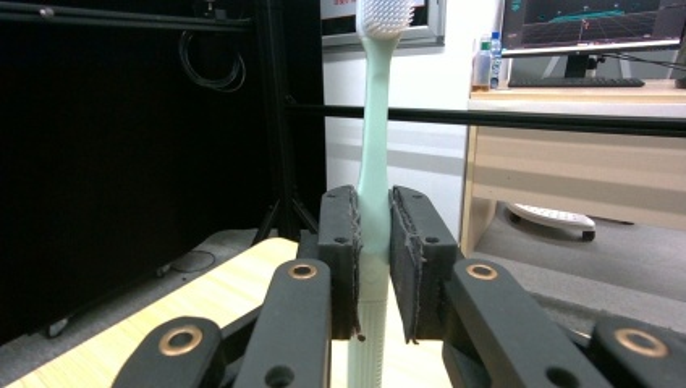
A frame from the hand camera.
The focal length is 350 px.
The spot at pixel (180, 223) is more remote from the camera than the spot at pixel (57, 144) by 1.4 feet.
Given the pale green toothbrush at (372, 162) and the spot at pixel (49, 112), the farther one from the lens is the spot at pixel (49, 112).
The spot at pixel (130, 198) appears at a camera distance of 4.3 feet.
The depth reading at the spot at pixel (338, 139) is 5.6 feet.
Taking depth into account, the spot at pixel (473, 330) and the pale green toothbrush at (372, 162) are 0.2 feet apart.
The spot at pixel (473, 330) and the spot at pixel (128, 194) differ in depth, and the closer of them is the spot at pixel (473, 330).
